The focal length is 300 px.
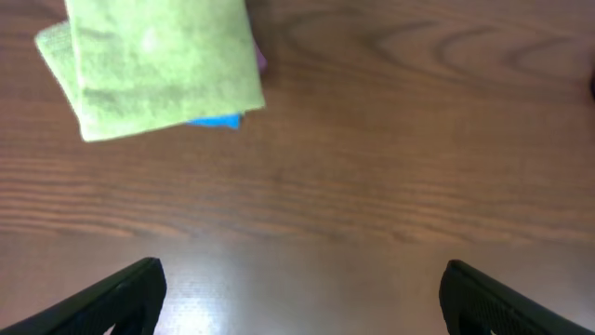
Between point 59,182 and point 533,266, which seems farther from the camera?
point 533,266

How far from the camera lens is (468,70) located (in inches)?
15.72

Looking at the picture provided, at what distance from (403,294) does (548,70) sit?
1.206ft

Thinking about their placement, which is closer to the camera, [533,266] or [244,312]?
[244,312]

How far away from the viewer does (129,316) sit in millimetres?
80

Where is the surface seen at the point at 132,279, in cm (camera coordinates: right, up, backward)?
(-4.4, -2.9, -7.9)

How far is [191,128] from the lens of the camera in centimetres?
34.9

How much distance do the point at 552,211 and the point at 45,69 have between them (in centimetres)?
65.2

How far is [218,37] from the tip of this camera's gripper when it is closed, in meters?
0.23

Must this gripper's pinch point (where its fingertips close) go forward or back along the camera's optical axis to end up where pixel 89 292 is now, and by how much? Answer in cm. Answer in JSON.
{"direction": "back", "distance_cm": 2.6}

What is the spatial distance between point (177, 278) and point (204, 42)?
0.25 meters

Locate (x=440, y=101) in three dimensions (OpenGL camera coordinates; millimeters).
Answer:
(184, 86, -392)

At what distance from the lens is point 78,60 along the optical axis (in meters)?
0.25

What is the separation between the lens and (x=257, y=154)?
0.36 meters

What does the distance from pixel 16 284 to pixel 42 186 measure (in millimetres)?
105

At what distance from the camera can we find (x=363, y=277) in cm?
36.7

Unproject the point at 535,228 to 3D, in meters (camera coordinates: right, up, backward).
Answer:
(0.319, -0.081, -0.402)

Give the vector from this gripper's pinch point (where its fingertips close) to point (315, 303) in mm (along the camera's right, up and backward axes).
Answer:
(20, -127, -262)

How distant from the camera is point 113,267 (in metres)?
0.33

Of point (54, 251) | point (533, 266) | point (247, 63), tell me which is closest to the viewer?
point (247, 63)

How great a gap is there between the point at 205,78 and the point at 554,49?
0.47m

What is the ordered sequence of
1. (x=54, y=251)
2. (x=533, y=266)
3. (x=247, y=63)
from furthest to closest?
(x=533, y=266) > (x=54, y=251) > (x=247, y=63)

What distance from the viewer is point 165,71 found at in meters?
0.26

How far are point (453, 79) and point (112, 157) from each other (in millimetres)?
429

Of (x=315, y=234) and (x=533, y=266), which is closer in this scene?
(x=315, y=234)

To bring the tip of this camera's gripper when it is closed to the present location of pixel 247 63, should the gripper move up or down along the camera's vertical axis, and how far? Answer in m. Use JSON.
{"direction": "up", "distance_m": 0.128}

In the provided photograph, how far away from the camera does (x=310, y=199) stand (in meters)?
0.36
